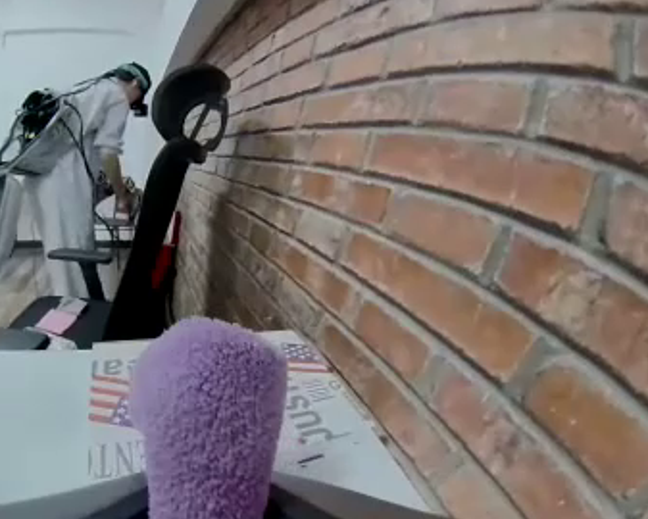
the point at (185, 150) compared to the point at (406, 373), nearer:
the point at (406, 373)
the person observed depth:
34.4 inches
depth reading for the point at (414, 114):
12.4 inches
